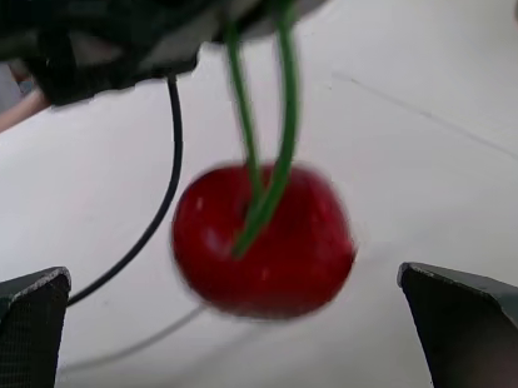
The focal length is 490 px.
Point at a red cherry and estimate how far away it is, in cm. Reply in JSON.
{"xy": [295, 267], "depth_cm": 7.9}
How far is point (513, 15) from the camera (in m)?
0.430
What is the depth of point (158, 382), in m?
0.292
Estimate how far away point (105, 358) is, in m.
0.316
